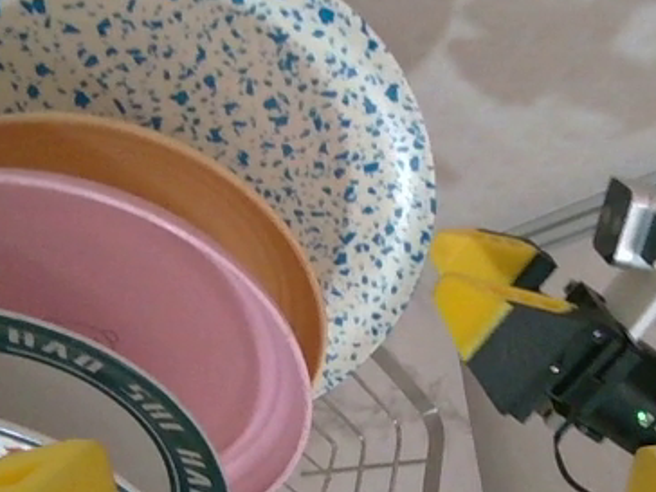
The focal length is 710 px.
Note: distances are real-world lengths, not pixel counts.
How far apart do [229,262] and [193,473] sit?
79mm

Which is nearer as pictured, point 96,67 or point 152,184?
point 152,184

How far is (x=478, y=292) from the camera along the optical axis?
0.321m

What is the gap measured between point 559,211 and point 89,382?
2.312 feet

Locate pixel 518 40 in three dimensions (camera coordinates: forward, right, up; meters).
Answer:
(0.563, 0.153, 0.165)

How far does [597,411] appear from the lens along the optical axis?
0.322 meters

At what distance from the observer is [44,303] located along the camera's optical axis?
0.895ft

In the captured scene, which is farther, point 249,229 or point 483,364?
point 483,364

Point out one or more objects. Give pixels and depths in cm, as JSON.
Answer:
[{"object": "smooth orange plate", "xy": [150, 175], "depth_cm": 26.4}, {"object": "pink plate", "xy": [60, 283], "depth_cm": 26.8}]

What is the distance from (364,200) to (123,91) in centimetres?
12.5

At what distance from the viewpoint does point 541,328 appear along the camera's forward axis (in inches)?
12.27

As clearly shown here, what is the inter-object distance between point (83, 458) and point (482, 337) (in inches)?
9.86

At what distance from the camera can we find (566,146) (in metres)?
0.712

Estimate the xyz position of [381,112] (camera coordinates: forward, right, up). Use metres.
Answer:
(0.336, 0.026, 0.063)

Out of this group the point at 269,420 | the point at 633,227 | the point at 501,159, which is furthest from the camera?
the point at 501,159

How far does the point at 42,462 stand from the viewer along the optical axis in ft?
0.277

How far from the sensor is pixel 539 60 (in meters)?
0.588

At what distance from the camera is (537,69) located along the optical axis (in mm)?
598
